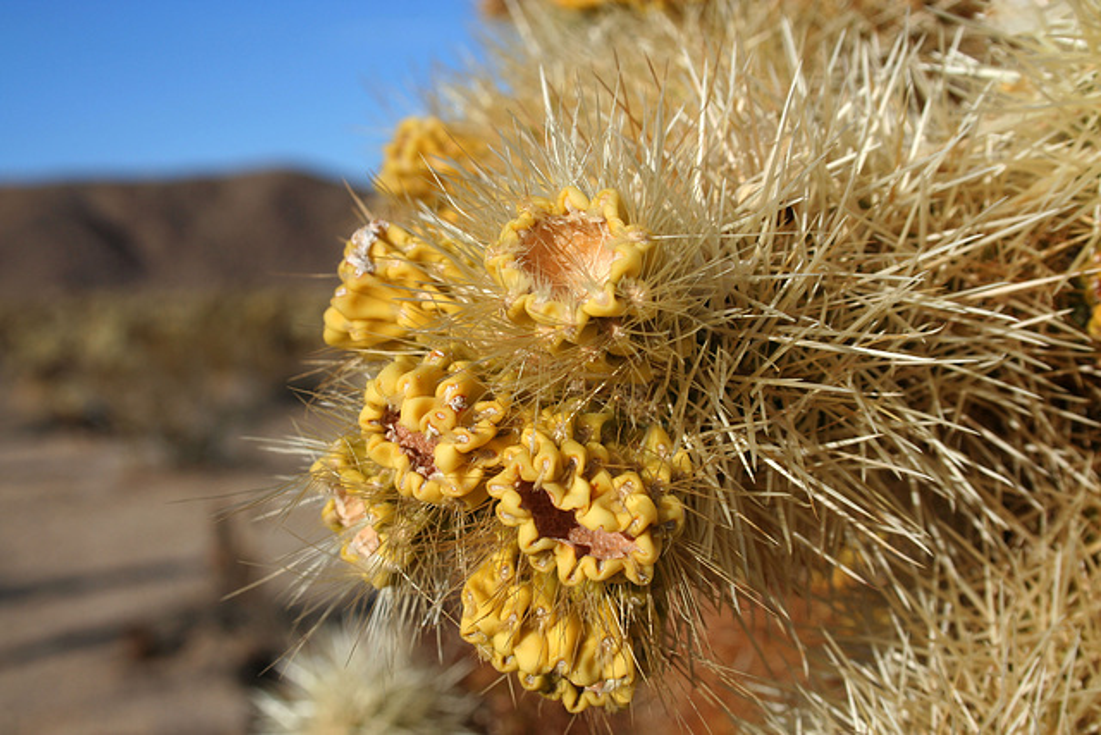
How far apart, point to point, are the yellow cactus fruit @ (587, 501) and the surface at (384, 240)? Measure in millimeters.
approximately 58 millimeters
What is the distance between the camera and the yellow cactus fruit @ (587, 501)? Measure in millimeters.
approximately 118 millimeters
Tell which is farther away: the surface at (1008, 131) or the surface at (516, 267).
the surface at (1008, 131)
Which of these two is further from the camera: the surface at (637, 558), the surface at (384, 240)?
the surface at (384, 240)
Now find how far the surface at (1008, 131) is from the surface at (516, 267). Measure in millimeters.
approximately 95 millimeters
